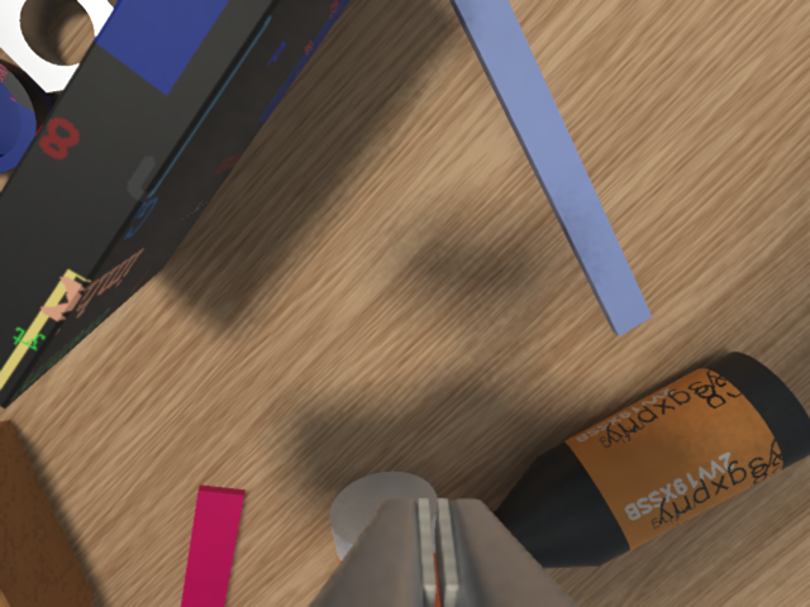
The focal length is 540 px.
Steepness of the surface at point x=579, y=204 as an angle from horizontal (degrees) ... 0°
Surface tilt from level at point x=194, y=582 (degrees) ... 0°
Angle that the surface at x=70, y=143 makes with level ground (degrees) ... 0°
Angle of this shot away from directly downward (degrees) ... 20°
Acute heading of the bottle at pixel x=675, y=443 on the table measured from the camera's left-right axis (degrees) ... 28°
